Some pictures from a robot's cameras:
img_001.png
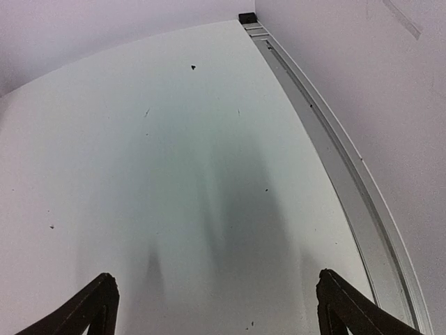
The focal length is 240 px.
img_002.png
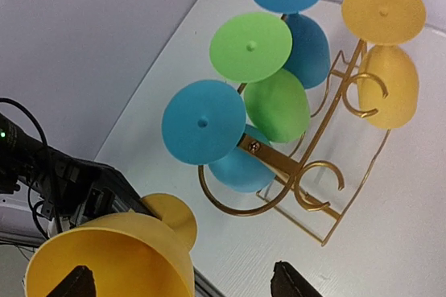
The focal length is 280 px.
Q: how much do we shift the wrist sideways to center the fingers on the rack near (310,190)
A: The left/right gap between the gripper fingers and the rack near (310,190) measures 9.4 in right.
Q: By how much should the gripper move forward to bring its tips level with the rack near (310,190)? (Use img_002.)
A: For the fingertips to be even with the rack near (310,190), the arm must advance 12.6 in.
